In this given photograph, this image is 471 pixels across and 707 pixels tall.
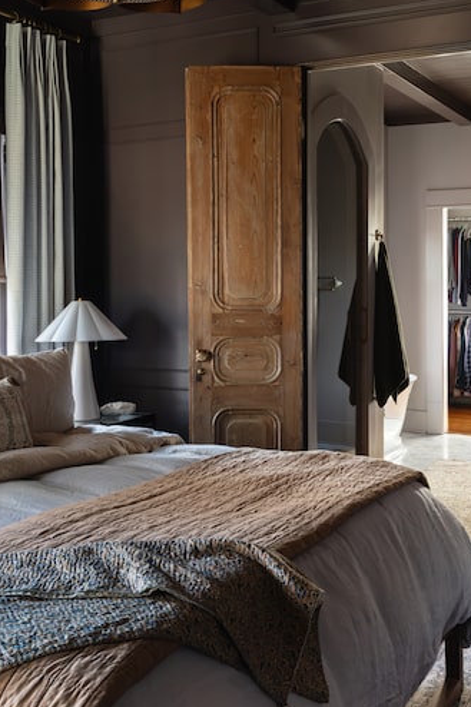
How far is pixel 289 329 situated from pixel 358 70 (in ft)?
6.22

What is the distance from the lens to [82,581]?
1823 mm

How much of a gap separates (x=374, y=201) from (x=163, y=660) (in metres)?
4.69

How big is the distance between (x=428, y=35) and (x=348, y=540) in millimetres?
2740

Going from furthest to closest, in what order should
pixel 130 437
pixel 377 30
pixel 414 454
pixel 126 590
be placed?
pixel 414 454 > pixel 377 30 > pixel 130 437 > pixel 126 590

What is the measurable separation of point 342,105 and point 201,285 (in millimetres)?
1445

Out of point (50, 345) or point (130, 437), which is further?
point (50, 345)

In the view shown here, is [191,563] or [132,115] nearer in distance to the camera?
[191,563]

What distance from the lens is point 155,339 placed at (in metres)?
5.17

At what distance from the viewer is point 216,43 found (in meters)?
4.86

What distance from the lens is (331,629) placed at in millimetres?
2102

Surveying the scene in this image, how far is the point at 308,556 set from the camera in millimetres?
2220

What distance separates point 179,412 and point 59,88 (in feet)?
5.92

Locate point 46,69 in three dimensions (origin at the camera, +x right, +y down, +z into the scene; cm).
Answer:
(-96, -144, 487)

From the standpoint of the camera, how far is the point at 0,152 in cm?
475

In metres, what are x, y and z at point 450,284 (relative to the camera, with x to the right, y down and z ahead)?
(2.30, -0.74, 10.14)

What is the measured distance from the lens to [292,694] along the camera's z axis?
1.83 m

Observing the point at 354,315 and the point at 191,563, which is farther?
the point at 354,315

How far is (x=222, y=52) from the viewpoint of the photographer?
4.84m

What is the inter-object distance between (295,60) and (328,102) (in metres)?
0.51

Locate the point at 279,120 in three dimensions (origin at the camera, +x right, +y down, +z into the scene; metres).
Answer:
(0.21, -1.11, 4.56)

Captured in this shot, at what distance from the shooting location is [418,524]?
2.75 metres

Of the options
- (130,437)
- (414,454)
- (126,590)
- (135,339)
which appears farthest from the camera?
(414,454)
